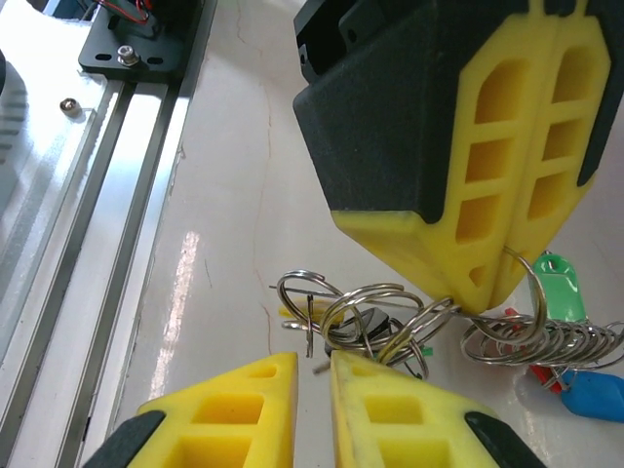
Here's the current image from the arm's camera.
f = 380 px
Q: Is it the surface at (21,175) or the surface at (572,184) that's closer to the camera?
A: The surface at (572,184)
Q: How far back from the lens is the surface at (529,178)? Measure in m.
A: 0.077 metres
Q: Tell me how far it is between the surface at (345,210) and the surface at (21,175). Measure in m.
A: 0.225 metres
